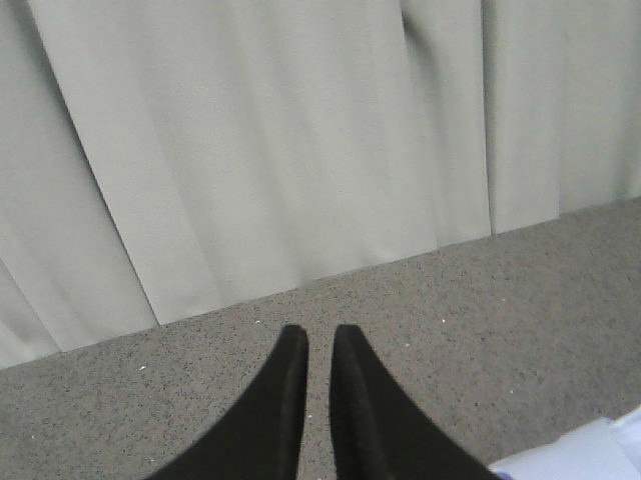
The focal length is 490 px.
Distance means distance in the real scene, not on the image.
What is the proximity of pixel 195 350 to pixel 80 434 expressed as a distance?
137 millimetres

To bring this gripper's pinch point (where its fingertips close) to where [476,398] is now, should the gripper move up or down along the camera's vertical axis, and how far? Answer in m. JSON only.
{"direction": "down", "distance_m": 0.131}

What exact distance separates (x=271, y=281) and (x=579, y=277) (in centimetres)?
35.9

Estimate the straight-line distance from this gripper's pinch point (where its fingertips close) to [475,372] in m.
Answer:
0.410

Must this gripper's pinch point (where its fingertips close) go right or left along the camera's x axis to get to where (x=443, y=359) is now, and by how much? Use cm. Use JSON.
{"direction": "right", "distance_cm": 12.3}

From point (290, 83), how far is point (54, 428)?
0.431 m

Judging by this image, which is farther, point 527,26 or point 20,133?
point 527,26

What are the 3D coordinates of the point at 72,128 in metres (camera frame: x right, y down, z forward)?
(-0.241, -0.089, 0.483)

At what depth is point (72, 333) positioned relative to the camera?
23.62 inches

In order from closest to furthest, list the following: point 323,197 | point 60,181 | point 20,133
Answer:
point 20,133, point 60,181, point 323,197

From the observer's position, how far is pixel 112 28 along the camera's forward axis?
1.454ft

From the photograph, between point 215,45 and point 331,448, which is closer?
point 331,448

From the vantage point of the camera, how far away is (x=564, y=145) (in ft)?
1.989

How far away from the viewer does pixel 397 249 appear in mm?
635

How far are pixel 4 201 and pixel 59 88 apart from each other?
134mm

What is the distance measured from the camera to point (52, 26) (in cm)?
43.3

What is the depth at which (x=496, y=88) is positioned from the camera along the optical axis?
0.541 meters

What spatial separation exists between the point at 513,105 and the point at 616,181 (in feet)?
0.699

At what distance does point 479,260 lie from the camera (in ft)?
2.020

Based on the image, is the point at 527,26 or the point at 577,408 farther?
the point at 527,26

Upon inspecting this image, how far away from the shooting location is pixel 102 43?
447mm

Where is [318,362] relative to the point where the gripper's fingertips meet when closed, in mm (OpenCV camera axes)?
(-2, 118, 408)

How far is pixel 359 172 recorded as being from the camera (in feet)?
1.870

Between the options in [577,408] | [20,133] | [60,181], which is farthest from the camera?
[60,181]

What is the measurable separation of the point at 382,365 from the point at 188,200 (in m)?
0.476

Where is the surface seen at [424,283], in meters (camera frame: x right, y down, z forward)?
(0.125, 0.077, 0.599)

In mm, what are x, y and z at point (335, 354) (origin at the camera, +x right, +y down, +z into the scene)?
(3, 27, 100)
